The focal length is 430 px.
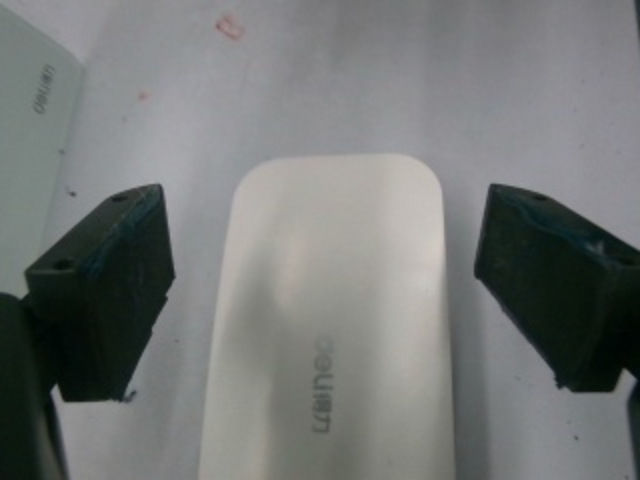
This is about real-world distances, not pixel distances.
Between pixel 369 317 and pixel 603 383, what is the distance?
4.9 centimetres

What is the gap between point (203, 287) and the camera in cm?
14.7

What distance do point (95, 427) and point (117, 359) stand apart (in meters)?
0.09

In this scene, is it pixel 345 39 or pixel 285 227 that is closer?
pixel 285 227

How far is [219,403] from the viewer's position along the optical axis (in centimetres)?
10.7

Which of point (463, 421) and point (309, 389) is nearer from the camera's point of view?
point (309, 389)

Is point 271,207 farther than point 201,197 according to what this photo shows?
No

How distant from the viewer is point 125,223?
0.254 ft

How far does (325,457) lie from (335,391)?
0.01 meters

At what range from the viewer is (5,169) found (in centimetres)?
14.9

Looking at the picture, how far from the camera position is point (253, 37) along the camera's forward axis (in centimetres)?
17.6

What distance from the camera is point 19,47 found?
157 millimetres

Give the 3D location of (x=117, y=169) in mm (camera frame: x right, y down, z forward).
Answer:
(-80, -28, 167)

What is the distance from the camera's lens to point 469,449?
0.12m

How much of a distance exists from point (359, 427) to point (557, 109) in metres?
0.12

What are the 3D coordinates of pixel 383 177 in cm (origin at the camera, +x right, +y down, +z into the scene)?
(1.8, -1.8, 12.3)

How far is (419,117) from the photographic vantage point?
0.15 meters

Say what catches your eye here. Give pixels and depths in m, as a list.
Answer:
- white eraser [329, 321]: 0.107 m
